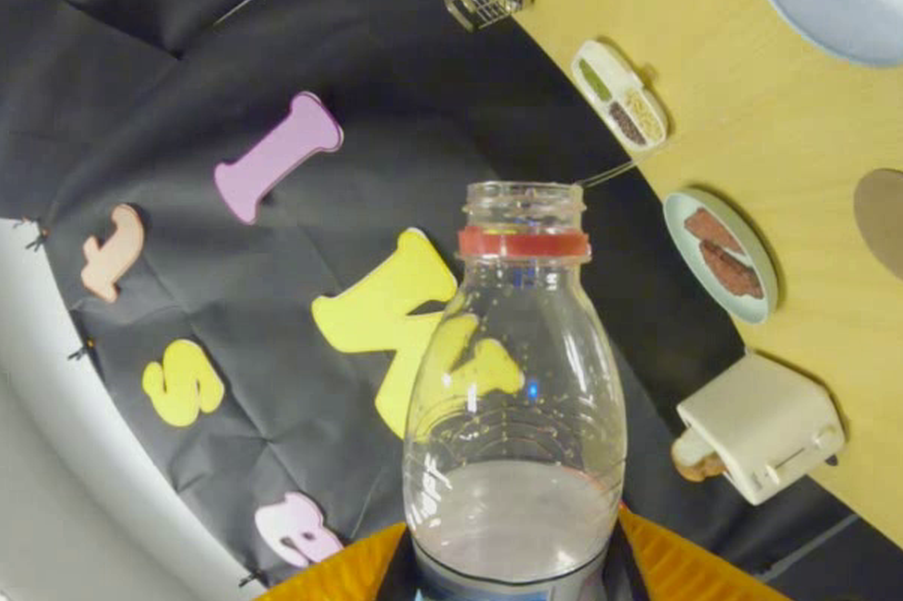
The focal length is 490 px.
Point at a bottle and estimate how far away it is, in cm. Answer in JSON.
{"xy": [519, 432], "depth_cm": 10.2}
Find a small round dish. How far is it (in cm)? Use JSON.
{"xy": [732, 267], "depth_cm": 55.8}
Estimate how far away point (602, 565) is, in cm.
11.6
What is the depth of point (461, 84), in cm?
81.0
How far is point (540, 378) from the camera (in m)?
0.10
